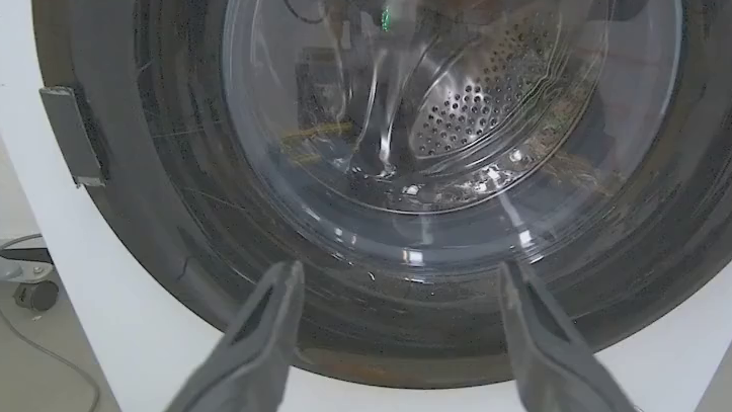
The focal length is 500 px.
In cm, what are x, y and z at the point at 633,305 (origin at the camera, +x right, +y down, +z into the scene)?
(21.6, 8.0, 38.0)

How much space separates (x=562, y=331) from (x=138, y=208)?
1.071ft

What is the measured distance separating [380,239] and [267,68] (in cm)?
16.0

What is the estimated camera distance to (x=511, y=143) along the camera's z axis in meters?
0.410

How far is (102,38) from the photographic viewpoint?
299 millimetres

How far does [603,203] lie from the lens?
386mm

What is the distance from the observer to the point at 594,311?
385 mm

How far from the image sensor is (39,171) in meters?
0.362

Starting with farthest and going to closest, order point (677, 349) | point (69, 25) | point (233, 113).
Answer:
point (677, 349) > point (233, 113) > point (69, 25)

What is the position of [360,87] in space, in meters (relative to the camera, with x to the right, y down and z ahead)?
(-0.004, -0.088, 0.381)

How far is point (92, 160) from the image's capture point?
31.8 centimetres

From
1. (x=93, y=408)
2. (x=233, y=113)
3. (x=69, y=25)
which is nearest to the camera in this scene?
(x=69, y=25)

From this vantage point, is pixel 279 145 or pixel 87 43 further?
pixel 279 145

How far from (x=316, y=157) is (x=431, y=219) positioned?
0.111 m

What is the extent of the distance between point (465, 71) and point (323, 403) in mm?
340

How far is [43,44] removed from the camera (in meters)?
0.298

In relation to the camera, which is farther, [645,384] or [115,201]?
[645,384]

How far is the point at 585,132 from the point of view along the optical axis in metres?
0.397

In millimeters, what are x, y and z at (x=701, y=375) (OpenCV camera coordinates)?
(355, 179, 481)

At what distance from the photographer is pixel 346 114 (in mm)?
389

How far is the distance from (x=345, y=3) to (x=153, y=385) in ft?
1.245

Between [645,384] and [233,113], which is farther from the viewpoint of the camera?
[645,384]

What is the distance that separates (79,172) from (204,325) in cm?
17.2
